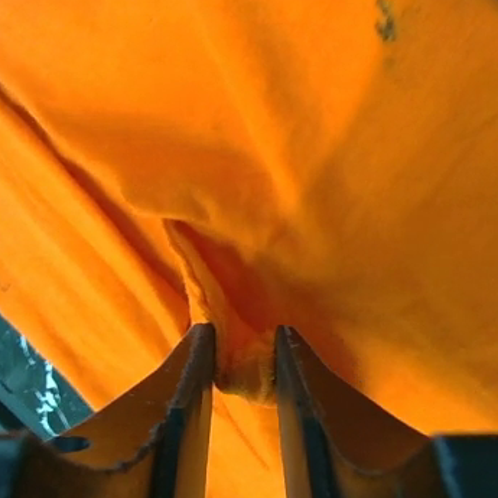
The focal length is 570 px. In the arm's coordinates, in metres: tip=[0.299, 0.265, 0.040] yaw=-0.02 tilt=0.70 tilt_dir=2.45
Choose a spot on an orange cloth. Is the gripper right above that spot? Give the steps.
Orange cloth: pixel (259, 119)
Spot straight below the gripper: (276, 307)
Offset right in the image ≈ -0.006 m
Offset up in the image ≈ 0.053 m
Image right, in the arm's axes = (cos(yaw), sin(yaw)) = (cos(-0.02), sin(-0.02)) = (1.000, -0.020)
Image up, in the arm's axes = (-sin(yaw), cos(yaw)) = (0.020, 1.000)
Move = offset right × image right + offset up × image up = -0.006 × (1.000, -0.020) + 0.053 × (0.020, 1.000) = (-0.005, 0.053) m
Goal = tip + move = (0.299, 0.265) + (-0.005, 0.053) = (0.294, 0.318) m
Length of the move = √((-0.005)² + 0.053²) = 0.053 m
Lined up (within 0.02 m)? 0.053 ≥ 0.02, so no
